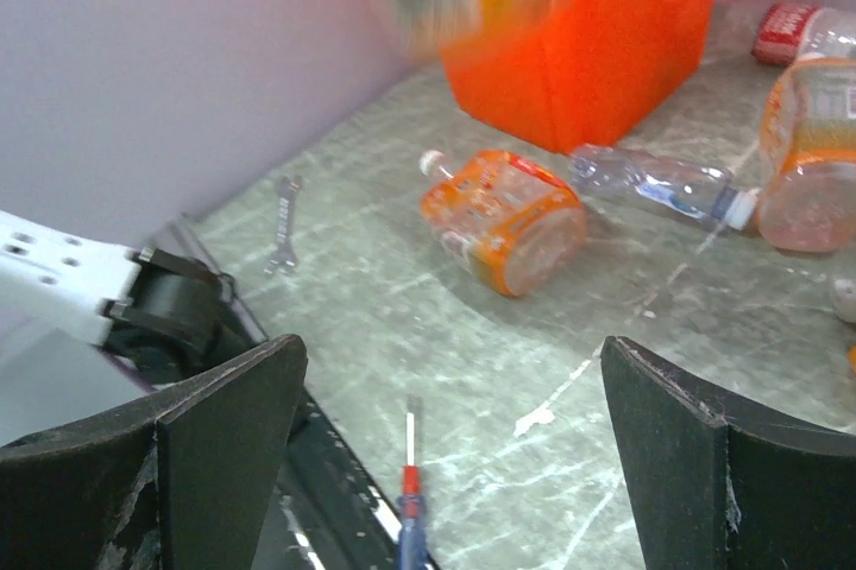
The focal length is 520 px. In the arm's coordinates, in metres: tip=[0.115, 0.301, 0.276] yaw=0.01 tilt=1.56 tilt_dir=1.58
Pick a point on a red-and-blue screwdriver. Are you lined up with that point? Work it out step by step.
Red-and-blue screwdriver: at (409, 499)
Spot straight below the gripper: (573, 550)
Gap right in the image ~ -0.112 m
Gap up in the image ~ 0.036 m
Image right, in the arm's axes = (cos(yaw), sin(yaw)) = (cos(0.01), sin(0.01)) = (1.000, 0.010)
Image up, in the arm's axes = (-sin(yaw), cos(yaw)) = (-0.010, 1.000)
Move = gap right * image right + gap up * image up = -0.112 * (1.000, 0.010) + 0.036 * (-0.010, 1.000) = (-0.112, 0.035) m
Goal = tip + move = (0.115, 0.301) + (-0.112, 0.035) = (0.003, 0.336) m
Distance to move = sqrt((-0.112)**2 + 0.035**2) = 0.117 m
Lined up (within 0.02 m)? 0.117 >= 0.02, so no
